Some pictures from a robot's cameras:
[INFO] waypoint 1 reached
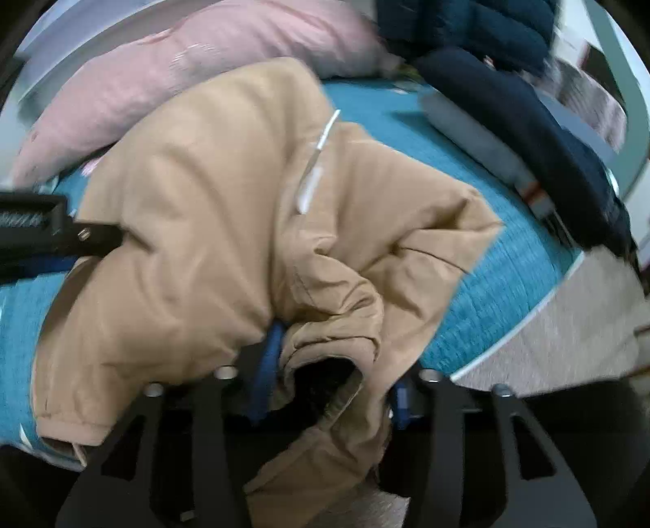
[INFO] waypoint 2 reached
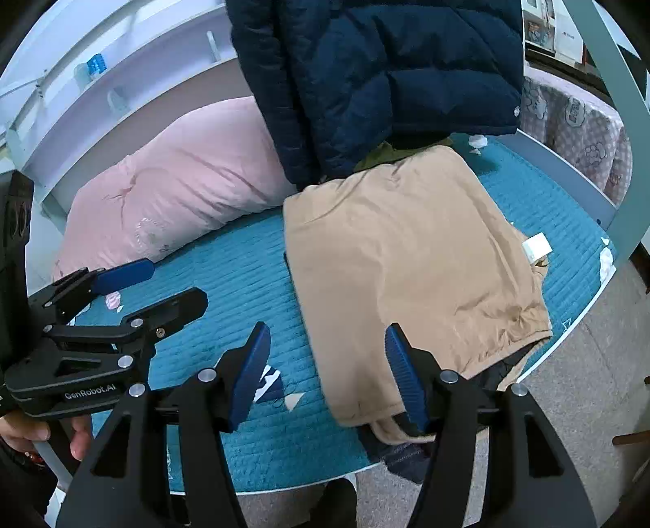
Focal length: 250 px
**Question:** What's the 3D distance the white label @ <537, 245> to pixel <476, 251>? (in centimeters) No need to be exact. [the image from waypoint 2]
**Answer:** 8 cm

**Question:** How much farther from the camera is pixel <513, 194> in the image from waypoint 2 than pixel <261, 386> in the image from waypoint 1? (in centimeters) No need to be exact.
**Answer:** 39 cm

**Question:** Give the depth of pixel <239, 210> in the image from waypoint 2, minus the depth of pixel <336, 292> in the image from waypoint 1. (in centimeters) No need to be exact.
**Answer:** 45 cm

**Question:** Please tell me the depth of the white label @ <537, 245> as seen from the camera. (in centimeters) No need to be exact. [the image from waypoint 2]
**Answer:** 20 cm

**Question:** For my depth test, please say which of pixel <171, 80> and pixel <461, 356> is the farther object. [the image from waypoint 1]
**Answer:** pixel <171, 80>

